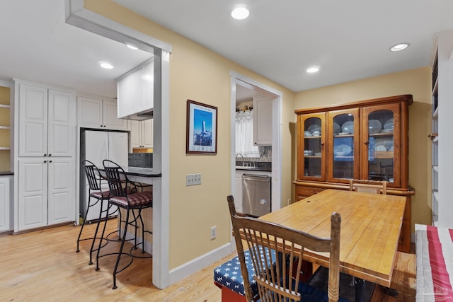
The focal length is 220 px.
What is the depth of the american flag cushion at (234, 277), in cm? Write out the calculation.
Opposite edges: (260, 246), (236, 293)
Physical span ≈ 32.5 cm
Span in pixels = √((260 − 236)² + (293 − 246)²) = 53 px
Depth = focal length × physical span ÷ span in pixels = 220 × 32.5 ÷ 53 = 134.9 cm
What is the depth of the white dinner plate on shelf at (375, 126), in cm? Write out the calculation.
Opposite edges: (374, 119), (374, 133)
Physical span ≈ 19.8 cm
Span in pixels = 133 − 119 = 14 px
Depth = focal length × physical span ÷ span in pixels = 220 × 19.8 ÷ 14 = 311.1 cm
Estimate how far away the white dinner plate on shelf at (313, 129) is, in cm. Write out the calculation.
Opposite edges: (307, 128), (321, 128)
Physical span ≈ 22.1 cm
Span in pixels = 321 − 307 = 14 px
Depth = focal length × physical span ÷ span in pixels = 220 × 22.1 ÷ 14 = 347.3 cm
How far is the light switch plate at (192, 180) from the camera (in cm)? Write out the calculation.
Opposite edges: (185, 179), (201, 179)
Physical span ≈ 15.8 cm
Span in pixels = 201 − 185 = 16 px
Depth = focal length × physical span ÷ span in pixels = 220 × 15.8 ÷ 16 = 217.2 cm
